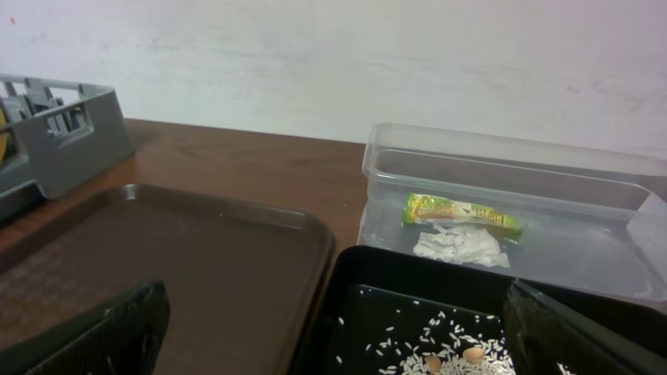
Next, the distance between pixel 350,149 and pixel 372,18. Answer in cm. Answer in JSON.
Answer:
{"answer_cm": 20.8}
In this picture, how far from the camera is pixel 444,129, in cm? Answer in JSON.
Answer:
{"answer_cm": 57.6}
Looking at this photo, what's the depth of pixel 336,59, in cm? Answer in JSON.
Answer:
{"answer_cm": 54.7}
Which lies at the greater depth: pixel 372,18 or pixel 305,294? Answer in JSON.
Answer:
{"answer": "pixel 372,18"}
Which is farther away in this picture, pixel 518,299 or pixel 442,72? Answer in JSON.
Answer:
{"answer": "pixel 442,72"}
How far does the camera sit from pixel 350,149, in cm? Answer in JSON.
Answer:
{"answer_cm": 58.8}
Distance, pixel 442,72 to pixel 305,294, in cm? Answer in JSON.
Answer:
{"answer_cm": 40.9}
